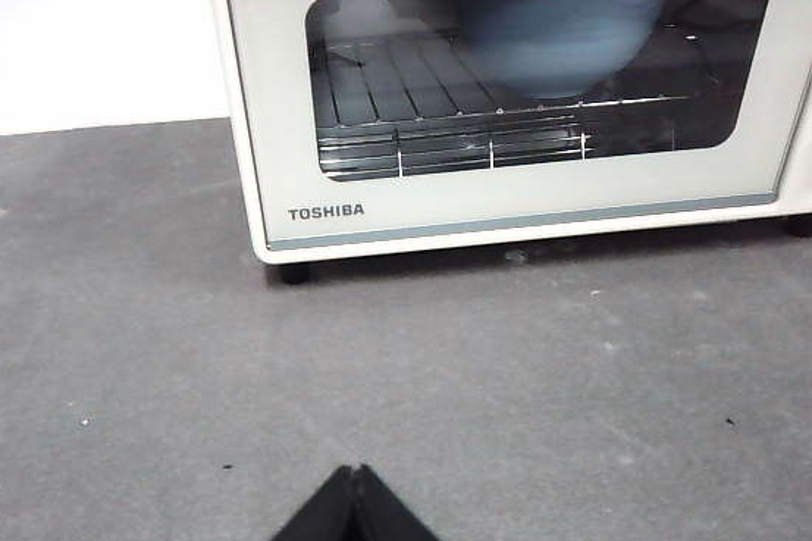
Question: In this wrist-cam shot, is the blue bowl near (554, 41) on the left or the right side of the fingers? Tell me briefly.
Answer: Should be right.

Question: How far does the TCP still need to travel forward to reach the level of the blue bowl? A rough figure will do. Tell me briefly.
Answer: 25cm from the fingertips.

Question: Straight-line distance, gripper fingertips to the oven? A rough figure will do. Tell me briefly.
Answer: About 28cm straight-line.

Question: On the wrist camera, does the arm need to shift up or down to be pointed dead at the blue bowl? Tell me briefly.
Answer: Should be up.

